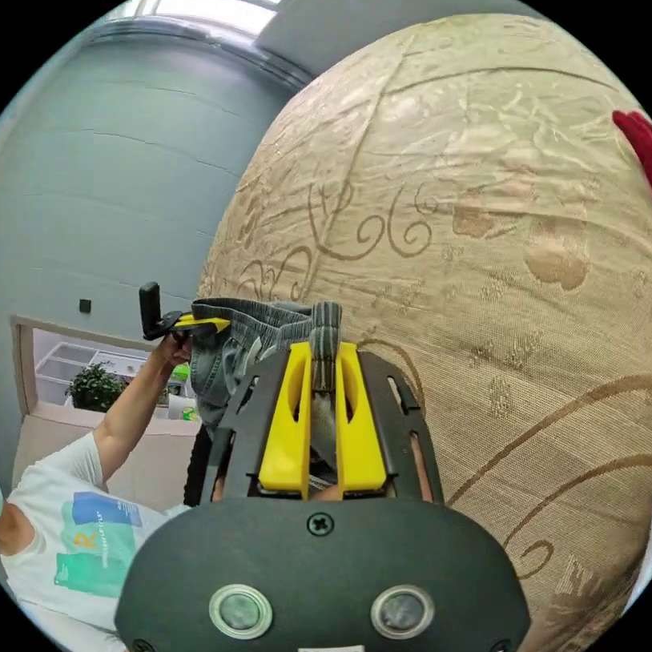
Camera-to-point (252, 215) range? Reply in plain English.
In this image, the depth of point (252, 215) is roughly 87.3 centimetres.

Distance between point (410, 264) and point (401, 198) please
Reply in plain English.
Measured point to point, point (410, 264) and point (401, 198) are 12.6 centimetres apart.

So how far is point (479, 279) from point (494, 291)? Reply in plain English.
The distance from point (479, 279) to point (494, 291) is 2.3 centimetres.

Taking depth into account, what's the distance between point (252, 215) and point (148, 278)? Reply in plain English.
The distance of point (252, 215) from point (148, 278) is about 159.1 centimetres.

